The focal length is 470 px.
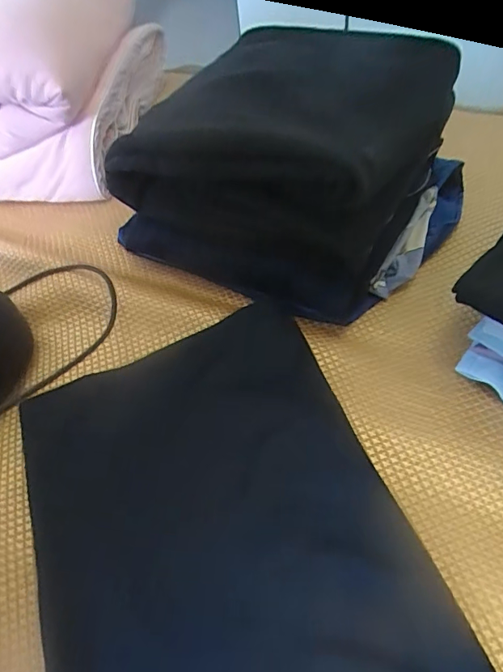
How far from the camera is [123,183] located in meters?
0.441

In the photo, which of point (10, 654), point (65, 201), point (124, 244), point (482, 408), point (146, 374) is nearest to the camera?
point (10, 654)

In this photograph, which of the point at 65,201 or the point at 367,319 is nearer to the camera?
the point at 367,319

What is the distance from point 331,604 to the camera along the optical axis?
0.314 meters

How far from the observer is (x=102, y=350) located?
0.455 metres

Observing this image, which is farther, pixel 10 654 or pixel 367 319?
pixel 367 319

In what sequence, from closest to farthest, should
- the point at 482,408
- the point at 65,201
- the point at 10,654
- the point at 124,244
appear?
the point at 10,654 → the point at 482,408 → the point at 124,244 → the point at 65,201

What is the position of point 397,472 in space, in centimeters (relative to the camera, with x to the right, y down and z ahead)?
(11.3, 10.5, 36.3)

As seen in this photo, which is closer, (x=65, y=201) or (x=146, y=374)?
(x=146, y=374)

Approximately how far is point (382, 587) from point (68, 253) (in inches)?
17.48

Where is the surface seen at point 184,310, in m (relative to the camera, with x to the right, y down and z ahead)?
(-0.064, -0.025, 0.453)

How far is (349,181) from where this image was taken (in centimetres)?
32.6

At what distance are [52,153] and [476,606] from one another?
577mm

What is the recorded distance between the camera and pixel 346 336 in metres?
0.440

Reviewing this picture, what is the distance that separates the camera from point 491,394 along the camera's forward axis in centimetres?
39.3

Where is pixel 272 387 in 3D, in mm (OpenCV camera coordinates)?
(18, 44, 406)

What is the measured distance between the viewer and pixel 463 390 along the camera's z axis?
1.312 feet

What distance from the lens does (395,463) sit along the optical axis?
36.7 cm

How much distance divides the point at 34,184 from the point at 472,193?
0.522 meters

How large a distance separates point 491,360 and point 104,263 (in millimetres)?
393

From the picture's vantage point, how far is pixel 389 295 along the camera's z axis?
46.0 centimetres

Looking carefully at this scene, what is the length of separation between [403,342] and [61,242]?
1.270 feet

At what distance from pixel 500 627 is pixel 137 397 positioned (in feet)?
1.043
